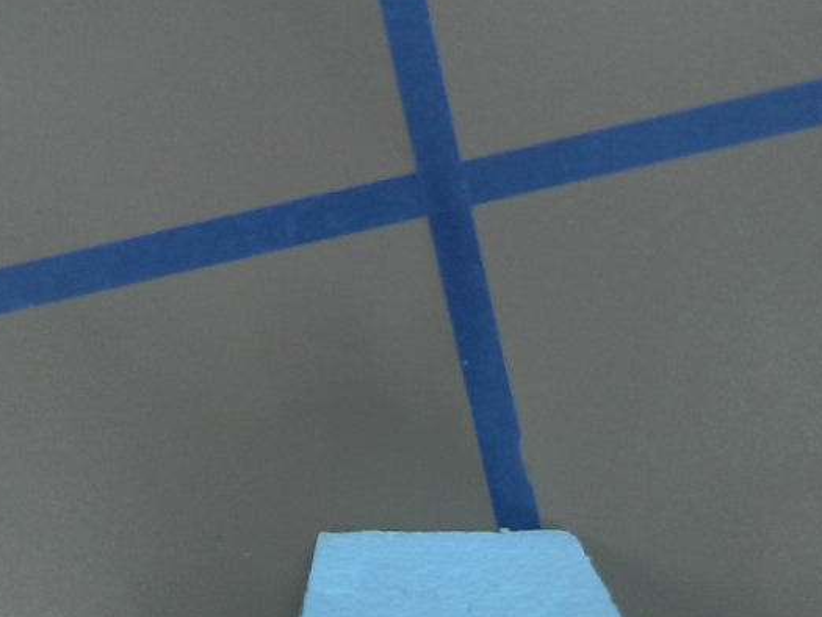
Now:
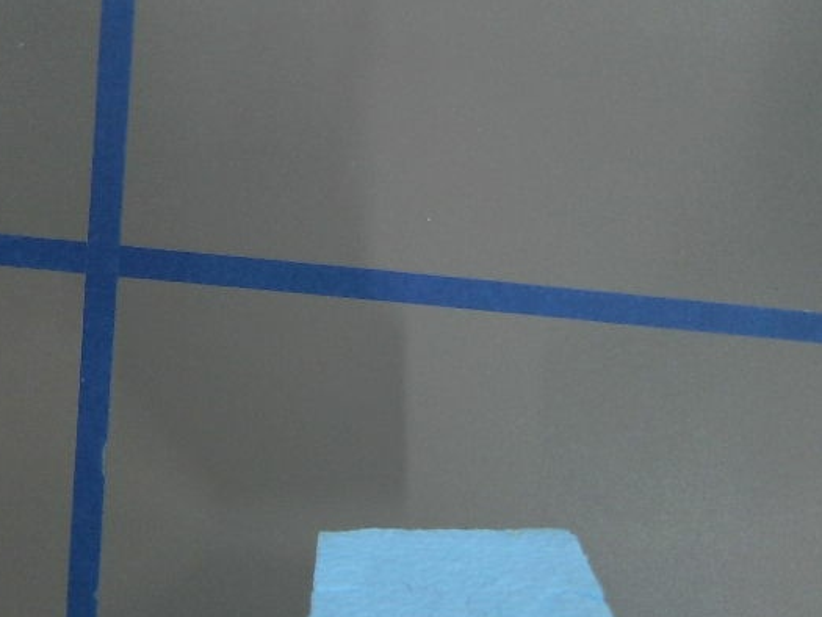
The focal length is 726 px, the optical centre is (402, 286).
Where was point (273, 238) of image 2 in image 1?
[666, 84]
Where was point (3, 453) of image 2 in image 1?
[390, 494]
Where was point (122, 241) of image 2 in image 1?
[464, 155]
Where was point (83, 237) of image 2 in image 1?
[412, 167]
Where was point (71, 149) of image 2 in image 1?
[360, 51]
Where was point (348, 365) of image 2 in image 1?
[817, 228]
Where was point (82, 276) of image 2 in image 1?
[424, 221]
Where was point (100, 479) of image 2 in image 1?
[527, 489]
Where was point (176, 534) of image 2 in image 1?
[648, 532]
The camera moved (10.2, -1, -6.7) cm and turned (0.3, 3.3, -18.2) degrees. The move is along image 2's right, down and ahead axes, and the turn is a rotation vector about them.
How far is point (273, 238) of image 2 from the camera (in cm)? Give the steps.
Match in image 1: (666, 84)
Lens distortion: small
Without the rotation = (666, 84) rotated by (-0.3, -3.3, 18.2) degrees = (668, 176)
Shift in x = 668 - 273 = 395 px
Pixels from centre = 668 - 402 = 266 px
Depth = (focal length × move right - pixels from centre × move ahead) / shift = (726 × 10.2 - 266 × (-6.7)) / 395 = (7405.2 - (-1782.2)) / 395 = 9187.4 / 395 = 23.3 cm
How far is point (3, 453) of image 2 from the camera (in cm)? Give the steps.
Match in image 1: (390, 494)
Lens distortion: small
Without the rotation = (390, 494) rotated by (-0.3, -3.3, 18.2) degrees = (283, 478)
Shift in x = 283 - 3 = 280 px
Pixels from centre = 283 - 402 = -119 px
Depth = (focal length × move right - pixels from centre × move ahead) / shift = (726 × 10.2 - (-119) × (-6.7)) / 280 = (7405.2 - 797.3) / 280 = 6607.9 / 280 = 23.6 cm
